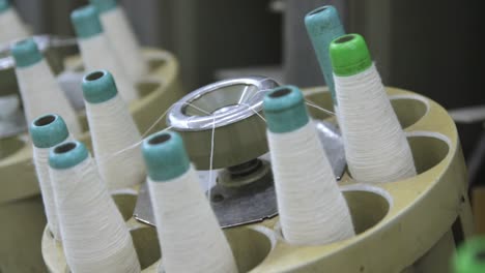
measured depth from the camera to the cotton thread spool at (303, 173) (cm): 67.3
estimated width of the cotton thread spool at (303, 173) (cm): 3.4
